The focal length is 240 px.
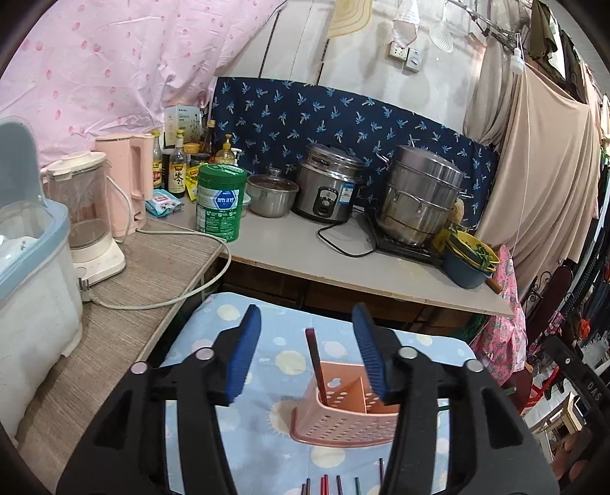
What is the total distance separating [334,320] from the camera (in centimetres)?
49.8

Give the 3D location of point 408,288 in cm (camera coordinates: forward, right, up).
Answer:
(61.9, 29.3, -11.8)

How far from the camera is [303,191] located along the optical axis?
823 millimetres

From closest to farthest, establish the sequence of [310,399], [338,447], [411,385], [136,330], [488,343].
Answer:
1. [411,385]
2. [310,399]
3. [338,447]
4. [136,330]
5. [488,343]

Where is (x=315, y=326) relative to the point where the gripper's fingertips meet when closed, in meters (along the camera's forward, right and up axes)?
(0.339, 0.021, -0.131)

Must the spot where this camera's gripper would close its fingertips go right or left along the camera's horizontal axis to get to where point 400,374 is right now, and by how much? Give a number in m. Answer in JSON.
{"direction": "right", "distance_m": 0.033}

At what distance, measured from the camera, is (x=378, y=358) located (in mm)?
77

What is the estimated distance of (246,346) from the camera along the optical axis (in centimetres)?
9.1

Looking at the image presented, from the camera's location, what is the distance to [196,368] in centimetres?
6.7

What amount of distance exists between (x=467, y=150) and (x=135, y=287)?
1.343 meters

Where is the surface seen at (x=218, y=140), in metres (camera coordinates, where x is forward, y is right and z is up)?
(0.982, -0.415, 0.508)

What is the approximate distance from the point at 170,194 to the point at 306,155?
49.7cm

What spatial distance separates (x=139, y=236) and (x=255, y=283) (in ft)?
1.209

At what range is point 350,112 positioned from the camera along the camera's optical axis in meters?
0.879

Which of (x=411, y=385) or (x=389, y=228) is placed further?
(x=389, y=228)

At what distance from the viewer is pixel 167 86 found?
591 millimetres

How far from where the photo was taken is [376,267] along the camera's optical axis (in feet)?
2.217

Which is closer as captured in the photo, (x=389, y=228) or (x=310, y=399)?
(x=310, y=399)

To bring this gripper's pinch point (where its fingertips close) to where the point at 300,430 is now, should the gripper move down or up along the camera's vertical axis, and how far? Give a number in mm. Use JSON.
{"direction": "down", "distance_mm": 205}

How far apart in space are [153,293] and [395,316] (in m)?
0.735

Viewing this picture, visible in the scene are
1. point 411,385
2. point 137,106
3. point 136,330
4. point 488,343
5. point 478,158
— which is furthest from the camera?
point 478,158

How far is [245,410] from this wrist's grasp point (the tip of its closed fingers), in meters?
0.270

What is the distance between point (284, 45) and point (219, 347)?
1261 mm

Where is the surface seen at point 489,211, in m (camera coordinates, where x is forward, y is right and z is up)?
(0.875, 0.897, 0.174)

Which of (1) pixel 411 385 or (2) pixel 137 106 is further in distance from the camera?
(2) pixel 137 106

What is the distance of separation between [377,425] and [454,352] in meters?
0.385

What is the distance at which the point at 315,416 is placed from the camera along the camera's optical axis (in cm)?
20.4
